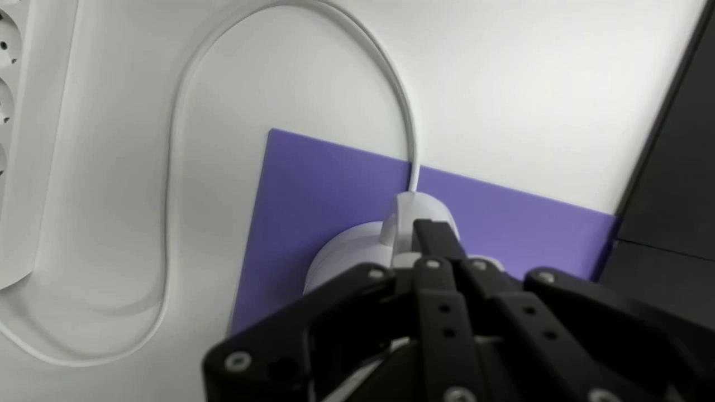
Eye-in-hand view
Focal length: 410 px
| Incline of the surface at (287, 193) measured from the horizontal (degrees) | 0 |
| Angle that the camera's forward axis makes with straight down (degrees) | 16 |
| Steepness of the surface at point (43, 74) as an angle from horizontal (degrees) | 87 |
